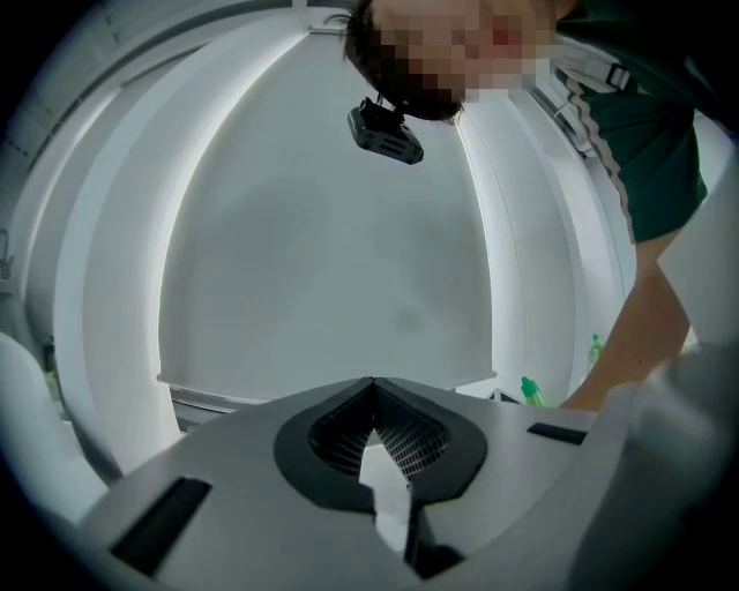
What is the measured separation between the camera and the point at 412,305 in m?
0.331

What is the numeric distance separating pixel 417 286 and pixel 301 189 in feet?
0.995

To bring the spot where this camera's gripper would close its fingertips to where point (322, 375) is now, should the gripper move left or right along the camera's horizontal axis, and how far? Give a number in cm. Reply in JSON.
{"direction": "left", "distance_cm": 9.4}

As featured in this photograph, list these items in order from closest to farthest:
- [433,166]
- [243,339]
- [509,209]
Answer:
[243,339] → [509,209] → [433,166]

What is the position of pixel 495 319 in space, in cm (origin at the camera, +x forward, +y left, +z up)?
(36.2, -29.5, -5.5)

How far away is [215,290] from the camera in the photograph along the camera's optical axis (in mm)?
257

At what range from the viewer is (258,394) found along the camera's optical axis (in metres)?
0.259

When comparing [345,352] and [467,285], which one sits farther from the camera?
[467,285]

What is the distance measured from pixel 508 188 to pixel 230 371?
708 mm

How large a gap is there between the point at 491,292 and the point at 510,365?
0.576ft

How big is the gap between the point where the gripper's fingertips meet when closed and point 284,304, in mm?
240

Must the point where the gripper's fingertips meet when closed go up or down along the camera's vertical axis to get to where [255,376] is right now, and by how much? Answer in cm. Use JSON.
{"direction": "down", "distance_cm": 9.1}

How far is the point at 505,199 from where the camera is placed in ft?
1.076

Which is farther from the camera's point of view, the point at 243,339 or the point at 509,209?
the point at 509,209

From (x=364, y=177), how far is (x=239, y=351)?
42.6cm

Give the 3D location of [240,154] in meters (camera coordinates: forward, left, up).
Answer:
(0.276, 0.299, 0.326)

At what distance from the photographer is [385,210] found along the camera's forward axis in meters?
0.337

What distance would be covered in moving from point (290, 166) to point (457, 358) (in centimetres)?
54.7

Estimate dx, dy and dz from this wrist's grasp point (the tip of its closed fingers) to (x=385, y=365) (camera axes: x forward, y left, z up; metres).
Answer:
(0.201, -0.017, -0.075)

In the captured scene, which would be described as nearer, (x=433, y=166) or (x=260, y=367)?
(x=260, y=367)

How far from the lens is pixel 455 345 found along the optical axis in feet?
1.124

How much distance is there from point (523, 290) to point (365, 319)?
0.336 m

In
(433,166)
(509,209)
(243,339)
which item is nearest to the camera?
(243,339)

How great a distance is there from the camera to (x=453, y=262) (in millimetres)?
358

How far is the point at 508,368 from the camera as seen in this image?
315 millimetres

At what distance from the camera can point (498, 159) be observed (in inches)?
12.77

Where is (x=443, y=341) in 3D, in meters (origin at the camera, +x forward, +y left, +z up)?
(0.338, -0.149, -0.093)
